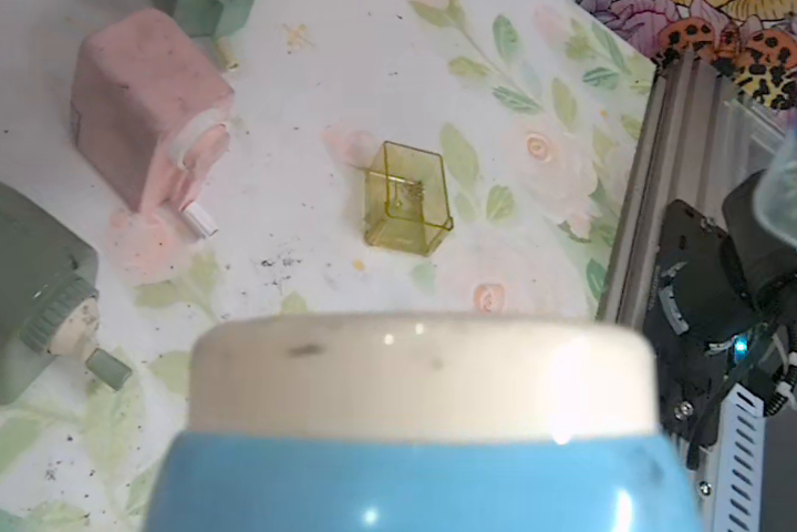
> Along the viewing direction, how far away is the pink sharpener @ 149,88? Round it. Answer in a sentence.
Seen from the camera, the pink sharpener @ 149,88 lies at a depth of 37 centimetres.
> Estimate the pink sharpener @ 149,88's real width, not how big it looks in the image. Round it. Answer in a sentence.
Edge to edge, the pink sharpener @ 149,88 spans 8 centimetres.
